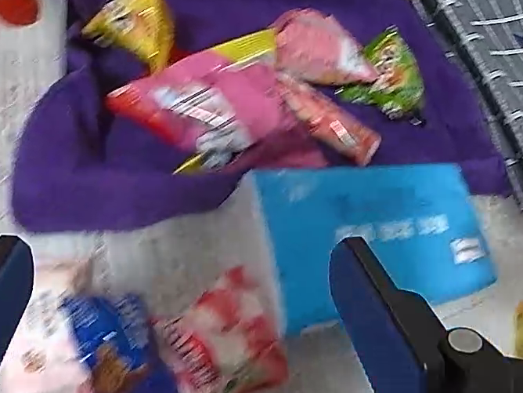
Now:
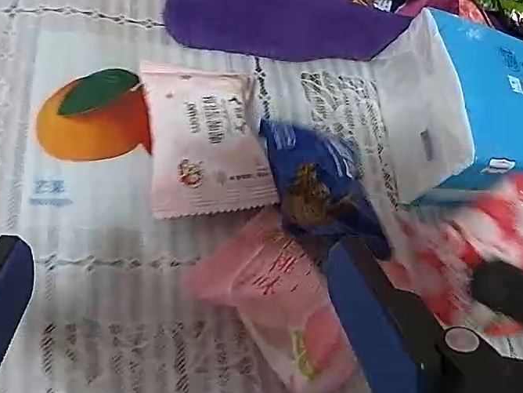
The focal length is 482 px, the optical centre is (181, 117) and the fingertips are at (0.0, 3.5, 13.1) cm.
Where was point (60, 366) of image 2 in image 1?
out of view
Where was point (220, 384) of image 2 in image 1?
out of view
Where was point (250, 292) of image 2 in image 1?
out of view
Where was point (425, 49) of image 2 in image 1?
[249, 215]
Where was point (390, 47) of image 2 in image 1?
[227, 202]
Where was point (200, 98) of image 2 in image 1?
[38, 295]
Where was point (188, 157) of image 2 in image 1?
[32, 347]
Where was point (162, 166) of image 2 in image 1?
[12, 357]
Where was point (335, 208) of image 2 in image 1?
[132, 375]
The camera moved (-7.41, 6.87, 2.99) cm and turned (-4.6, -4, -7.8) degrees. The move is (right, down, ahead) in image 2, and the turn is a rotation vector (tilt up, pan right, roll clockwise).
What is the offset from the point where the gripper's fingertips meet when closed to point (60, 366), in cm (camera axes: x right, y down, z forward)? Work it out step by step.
In image 1: out of view, so can't triangulate
Estimated depth ≈ 14.7 cm
Right of the camera ≈ -4.2 cm
Down from the camera ≈ 8.6 cm
From the fingertips = (right, down, depth) − fingertips = (-4.2, 8.6, 14.7) − (0.0, 3.5, 13.1) = (-4.2, 5.1, 1.6) cm
If I closed now, would that point be between the fingertips? no
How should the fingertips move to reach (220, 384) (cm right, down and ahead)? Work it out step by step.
In image 1: out of view, so can't triangulate
Estimated depth ≈ 15.6 cm
Right of the camera ≈ 1.4 cm
Down from the camera ≈ 9.7 cm
From the fingertips = (right, down, depth) − fingertips = (1.4, 9.7, 15.6) − (0.0, 3.5, 13.1) = (1.4, 6.2, 2.5) cm
If I closed now, would that point be between the fingertips? no
